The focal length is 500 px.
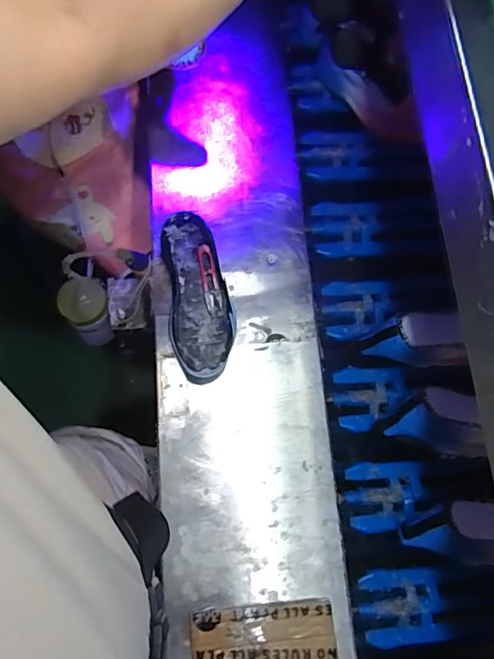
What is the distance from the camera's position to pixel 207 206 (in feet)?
2.592

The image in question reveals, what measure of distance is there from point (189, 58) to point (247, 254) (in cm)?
28.0

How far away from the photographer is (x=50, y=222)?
3.157ft

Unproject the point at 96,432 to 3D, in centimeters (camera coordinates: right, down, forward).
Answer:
(-22.5, 15.5, 73.1)

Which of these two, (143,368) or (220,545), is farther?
(143,368)

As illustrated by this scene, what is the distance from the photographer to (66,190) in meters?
0.928

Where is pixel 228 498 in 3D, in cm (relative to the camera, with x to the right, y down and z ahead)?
(-2.6, 22.8, 65.9)

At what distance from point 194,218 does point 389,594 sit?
1.947ft

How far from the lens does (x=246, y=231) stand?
783mm

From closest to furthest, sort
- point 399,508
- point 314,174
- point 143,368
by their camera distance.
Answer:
point 399,508
point 314,174
point 143,368

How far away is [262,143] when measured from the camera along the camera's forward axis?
33.27 inches

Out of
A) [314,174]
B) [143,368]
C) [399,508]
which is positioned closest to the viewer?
[399,508]

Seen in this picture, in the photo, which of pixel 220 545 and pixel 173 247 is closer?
pixel 220 545

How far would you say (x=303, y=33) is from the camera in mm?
887

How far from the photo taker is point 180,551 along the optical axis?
63.5 cm

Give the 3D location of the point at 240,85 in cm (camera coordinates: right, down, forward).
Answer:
(-1.1, -41.4, 86.6)

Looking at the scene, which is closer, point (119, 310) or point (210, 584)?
point (210, 584)

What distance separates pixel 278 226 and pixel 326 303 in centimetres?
14.3

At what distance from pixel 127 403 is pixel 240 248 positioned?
92.9cm

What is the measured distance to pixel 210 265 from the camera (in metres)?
0.737

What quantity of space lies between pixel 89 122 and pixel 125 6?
2.149 ft

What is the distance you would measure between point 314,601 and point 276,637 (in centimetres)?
6.4

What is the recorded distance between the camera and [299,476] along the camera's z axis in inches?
26.57
